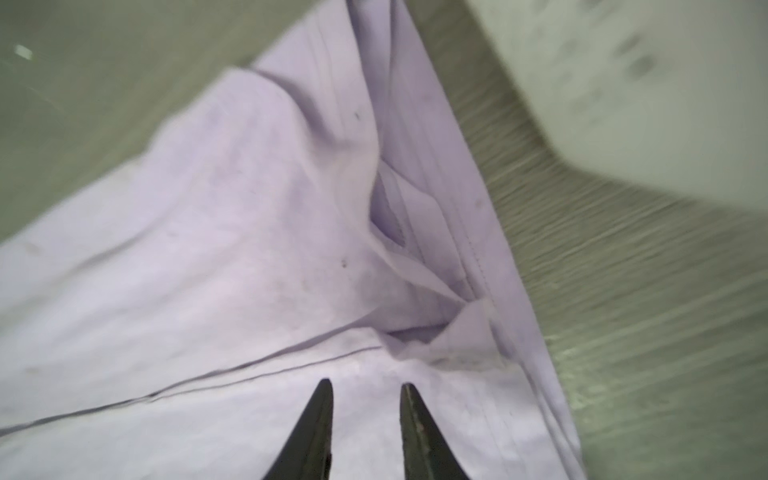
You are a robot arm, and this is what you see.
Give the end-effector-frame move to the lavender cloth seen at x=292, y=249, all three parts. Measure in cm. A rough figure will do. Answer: Left 4 centimeters, up 3 centimeters, forward 6 centimeters
